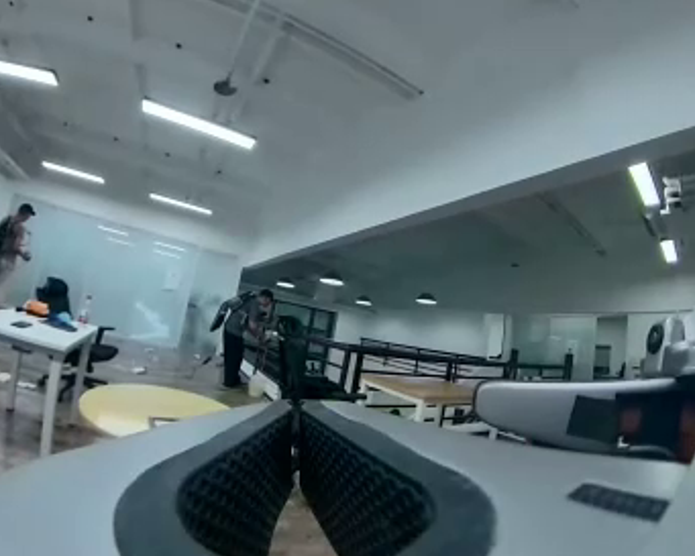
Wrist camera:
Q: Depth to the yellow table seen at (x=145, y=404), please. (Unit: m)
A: I'd estimate 0.974 metres.
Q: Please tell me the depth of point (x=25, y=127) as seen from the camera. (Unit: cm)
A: Depth: 362.1 centimetres.
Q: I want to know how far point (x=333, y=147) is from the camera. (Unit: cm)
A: Around 417.9 centimetres.
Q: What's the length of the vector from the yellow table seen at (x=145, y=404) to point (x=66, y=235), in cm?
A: Somewhere around 644.3 centimetres.
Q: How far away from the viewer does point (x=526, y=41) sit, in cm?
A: Around 178.5 centimetres.
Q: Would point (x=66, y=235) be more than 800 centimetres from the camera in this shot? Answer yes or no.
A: No.
